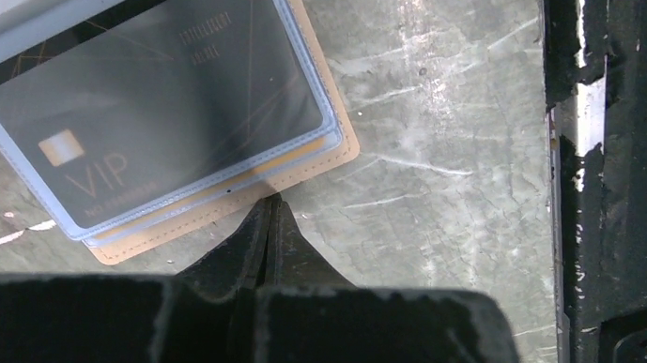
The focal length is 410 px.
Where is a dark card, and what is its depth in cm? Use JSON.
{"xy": [161, 93], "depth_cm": 11.4}
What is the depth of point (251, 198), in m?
0.14
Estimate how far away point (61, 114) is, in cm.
11.4
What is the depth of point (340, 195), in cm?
15.3
